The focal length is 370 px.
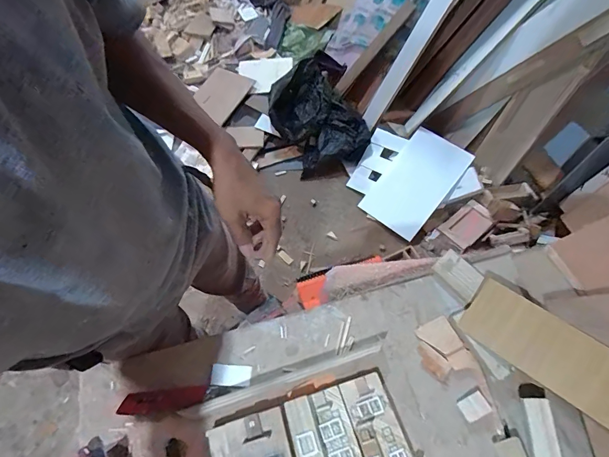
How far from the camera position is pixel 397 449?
0.541 metres

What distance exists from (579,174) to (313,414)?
1416 millimetres

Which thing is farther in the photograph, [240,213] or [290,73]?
[290,73]

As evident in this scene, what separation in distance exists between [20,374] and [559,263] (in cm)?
161.3

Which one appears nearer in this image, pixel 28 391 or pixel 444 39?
pixel 28 391

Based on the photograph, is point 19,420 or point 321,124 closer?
point 19,420

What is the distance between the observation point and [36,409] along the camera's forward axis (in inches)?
47.74

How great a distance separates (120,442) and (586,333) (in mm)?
735

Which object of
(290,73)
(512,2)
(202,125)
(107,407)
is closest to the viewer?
(202,125)

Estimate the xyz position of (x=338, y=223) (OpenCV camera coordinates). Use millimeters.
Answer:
(144, -21, 1571)

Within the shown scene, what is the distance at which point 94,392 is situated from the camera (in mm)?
592

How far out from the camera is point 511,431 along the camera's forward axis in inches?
22.02

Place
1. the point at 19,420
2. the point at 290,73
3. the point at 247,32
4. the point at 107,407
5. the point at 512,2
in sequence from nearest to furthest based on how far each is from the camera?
the point at 107,407 < the point at 19,420 < the point at 512,2 < the point at 290,73 < the point at 247,32

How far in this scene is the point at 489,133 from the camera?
1672mm

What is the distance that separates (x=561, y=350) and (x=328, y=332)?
359 mm

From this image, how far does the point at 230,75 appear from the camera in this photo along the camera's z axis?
6.169ft

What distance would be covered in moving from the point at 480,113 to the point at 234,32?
4.486ft

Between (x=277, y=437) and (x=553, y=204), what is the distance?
4.830 feet

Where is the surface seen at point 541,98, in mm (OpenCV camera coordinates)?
(909, -500, 1421)

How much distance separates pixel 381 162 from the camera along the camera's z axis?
165.5cm

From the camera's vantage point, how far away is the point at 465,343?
0.613 m

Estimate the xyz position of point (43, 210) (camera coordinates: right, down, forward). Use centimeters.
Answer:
(-16.2, -1.1, 22.9)

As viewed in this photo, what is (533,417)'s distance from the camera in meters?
0.554
